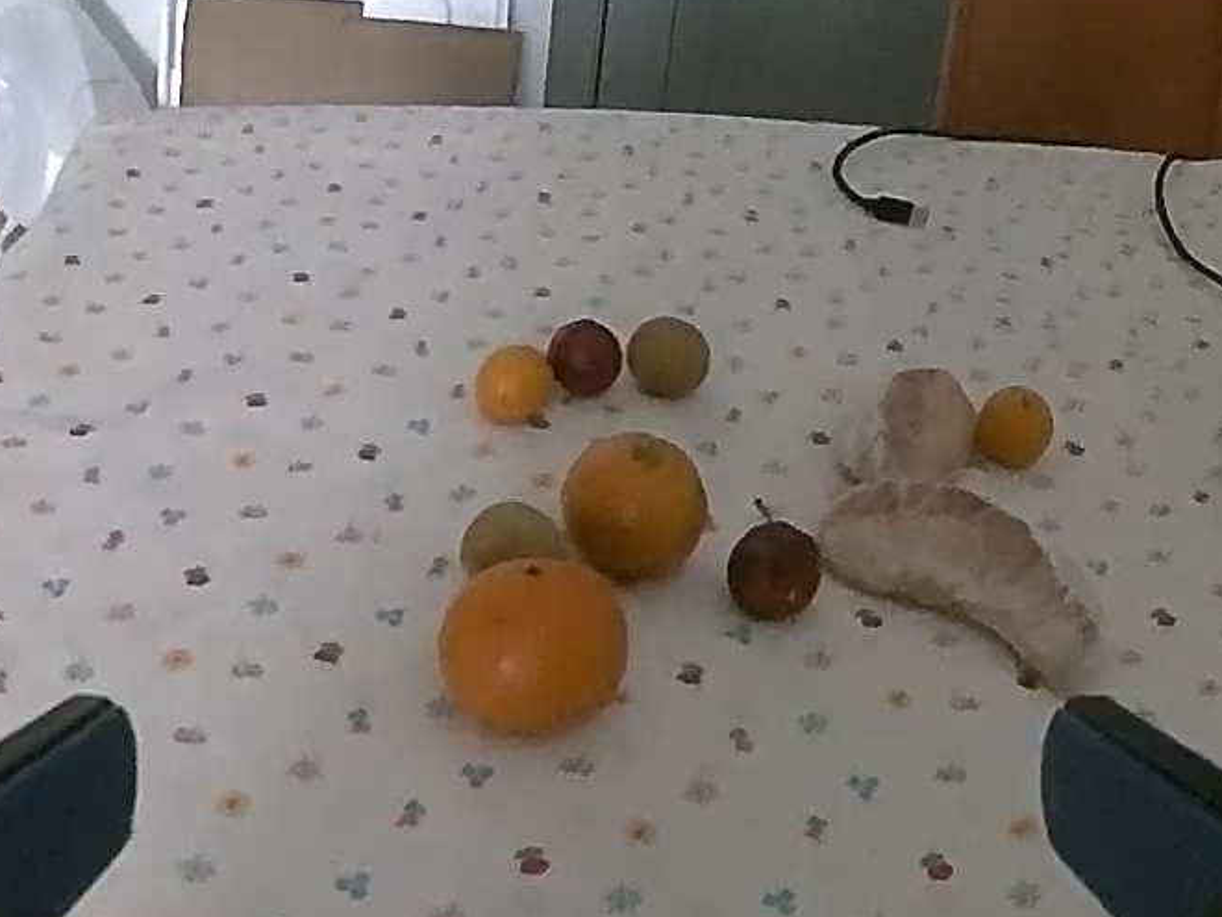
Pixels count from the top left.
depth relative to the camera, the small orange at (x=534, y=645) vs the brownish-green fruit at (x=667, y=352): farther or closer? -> Closer
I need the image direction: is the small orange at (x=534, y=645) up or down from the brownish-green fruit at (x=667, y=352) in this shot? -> Down
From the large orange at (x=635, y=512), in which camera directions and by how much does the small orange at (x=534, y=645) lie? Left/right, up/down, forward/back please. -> 2.4 centimeters to the left, then 2.6 centimeters down, then 5.3 centimeters back
